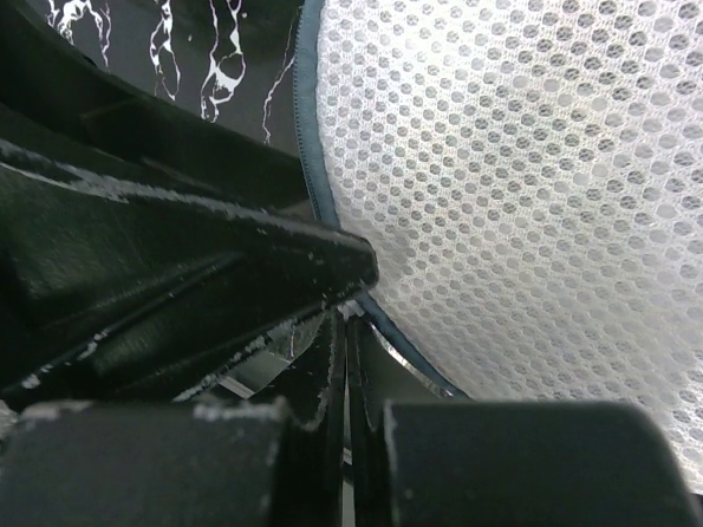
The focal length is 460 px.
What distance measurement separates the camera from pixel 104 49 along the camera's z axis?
0.285 m

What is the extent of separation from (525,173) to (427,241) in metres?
0.031

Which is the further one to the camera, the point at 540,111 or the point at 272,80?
the point at 272,80

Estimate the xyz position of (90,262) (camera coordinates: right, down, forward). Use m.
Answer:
(-0.050, 0.000, 0.088)

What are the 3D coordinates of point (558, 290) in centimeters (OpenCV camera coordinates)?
(4.7, 0.6, 10.6)

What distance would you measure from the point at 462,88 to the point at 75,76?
0.357 ft

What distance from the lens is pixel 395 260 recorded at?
0.130 meters

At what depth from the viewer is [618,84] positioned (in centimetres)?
9.2

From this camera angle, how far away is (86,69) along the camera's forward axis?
131 millimetres

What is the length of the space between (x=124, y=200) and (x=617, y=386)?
11.3 centimetres

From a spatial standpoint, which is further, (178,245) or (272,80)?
(272,80)

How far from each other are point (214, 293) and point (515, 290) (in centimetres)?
7.1

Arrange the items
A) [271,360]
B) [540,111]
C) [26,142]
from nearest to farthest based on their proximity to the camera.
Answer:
[26,142] → [540,111] → [271,360]

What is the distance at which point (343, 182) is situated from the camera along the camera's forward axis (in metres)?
0.130

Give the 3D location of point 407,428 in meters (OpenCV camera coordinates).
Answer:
(0.004, 0.012, 0.033)

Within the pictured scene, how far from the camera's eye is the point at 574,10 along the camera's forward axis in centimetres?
9.2

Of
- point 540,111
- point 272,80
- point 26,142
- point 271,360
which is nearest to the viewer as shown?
point 26,142

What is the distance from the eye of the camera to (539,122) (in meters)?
0.102

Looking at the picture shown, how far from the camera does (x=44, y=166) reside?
0.239 feet

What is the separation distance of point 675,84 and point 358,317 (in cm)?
9.1

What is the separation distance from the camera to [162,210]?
88 mm

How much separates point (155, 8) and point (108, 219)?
0.230 metres

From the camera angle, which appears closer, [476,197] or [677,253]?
[677,253]
